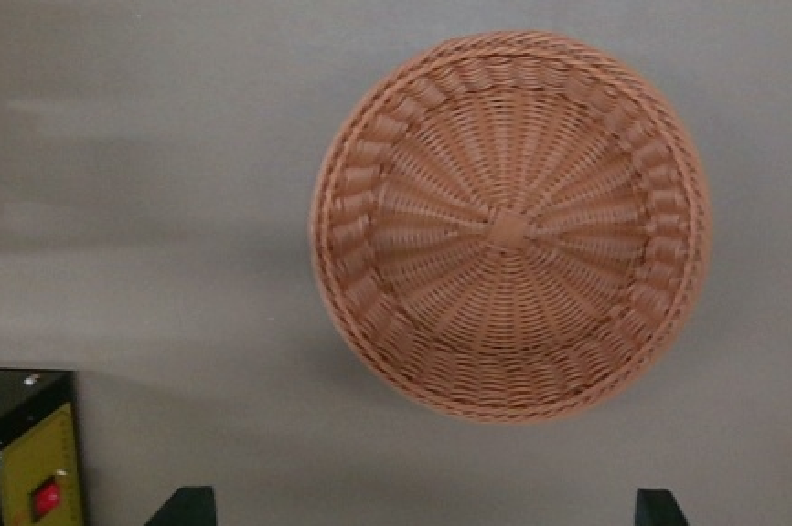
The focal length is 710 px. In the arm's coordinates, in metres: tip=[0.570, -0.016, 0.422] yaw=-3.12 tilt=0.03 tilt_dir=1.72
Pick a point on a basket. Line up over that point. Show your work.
Basket: pixel (511, 225)
Going straight down, the gripper lands at: (463, 237)
Offset right in the image ≈ 0.037 m
Offset up in the image ≈ 0.009 m
Image right, in the arm's axes = (cos(yaw), sin(yaw)) = (cos(-3.12), sin(-3.12)) = (-1.000, -0.022)
Image up, in the arm's axes = (-sin(yaw), cos(yaw)) = (0.022, -1.000)
Move = offset right × image right + offset up × image up = 0.037 × (-1.000, -0.022) + 0.009 × (0.022, -1.000) = (-0.037, -0.010) m
Target = tip + move = (0.570, -0.016) + (-0.037, -0.010) = (0.533, -0.026) m
Length of the move = √((-0.037)² + (-0.010)²) = 0.038 m
Lined up before the move (within 0.02 m)? 0.038 ≥ 0.02, so no
